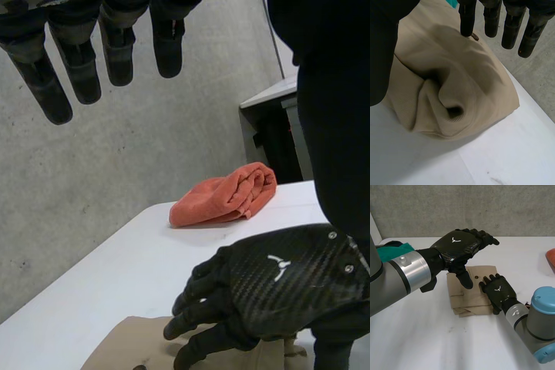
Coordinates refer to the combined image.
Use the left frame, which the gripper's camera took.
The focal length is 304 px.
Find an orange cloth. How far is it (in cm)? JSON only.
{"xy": [227, 196], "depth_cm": 61.4}
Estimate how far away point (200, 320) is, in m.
0.245
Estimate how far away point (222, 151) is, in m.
1.497
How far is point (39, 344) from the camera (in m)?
0.488
